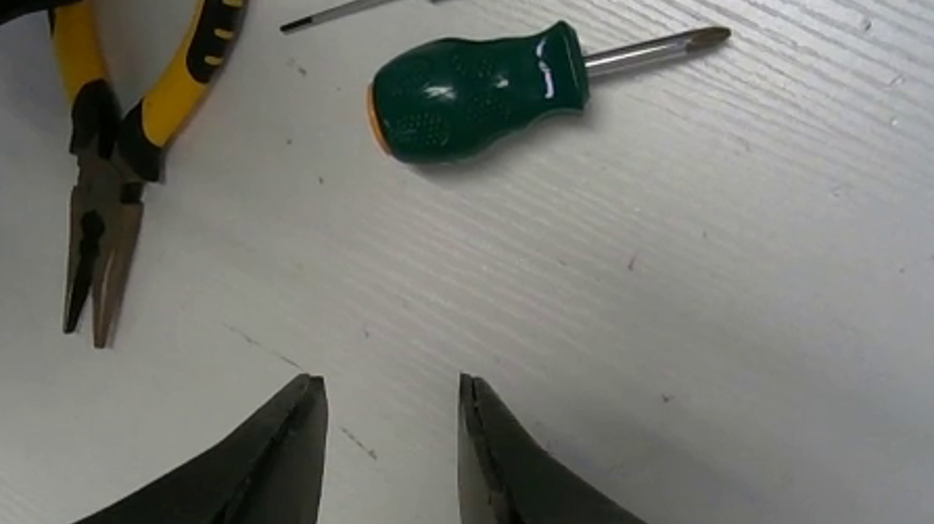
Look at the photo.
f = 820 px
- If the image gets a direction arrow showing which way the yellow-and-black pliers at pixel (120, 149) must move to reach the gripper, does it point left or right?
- Right
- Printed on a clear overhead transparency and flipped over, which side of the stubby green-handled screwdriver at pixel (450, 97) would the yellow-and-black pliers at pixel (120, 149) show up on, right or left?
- Right
